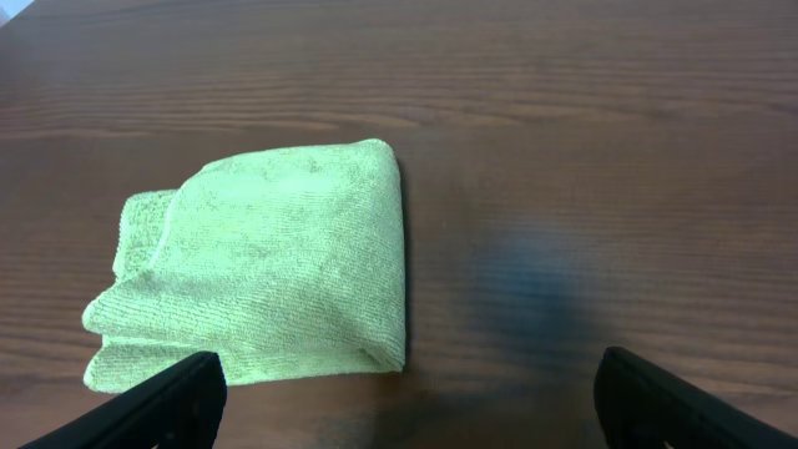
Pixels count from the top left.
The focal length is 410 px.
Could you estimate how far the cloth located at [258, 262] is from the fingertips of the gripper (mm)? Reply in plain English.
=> The distance separating the cloth from the fingertips is 124 millimeters.
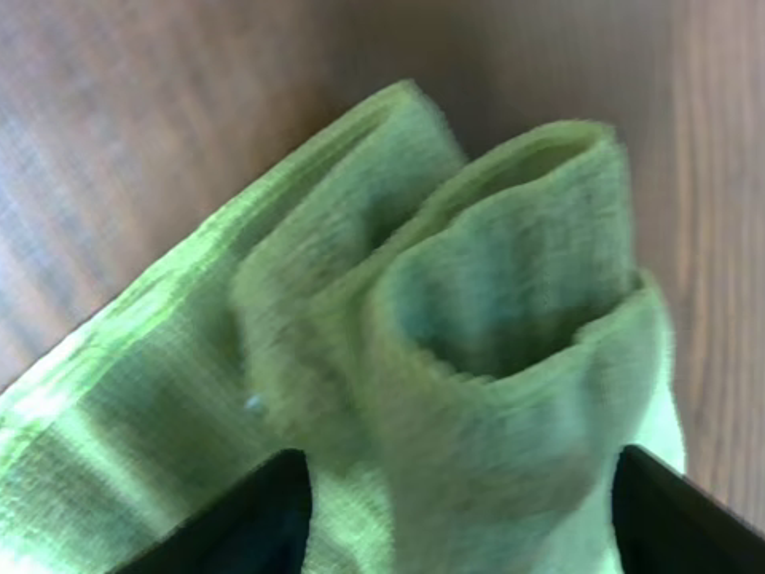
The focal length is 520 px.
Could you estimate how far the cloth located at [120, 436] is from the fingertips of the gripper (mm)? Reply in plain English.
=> The distance separating the cloth located at [120, 436] from the fingertips is 56 millimeters.
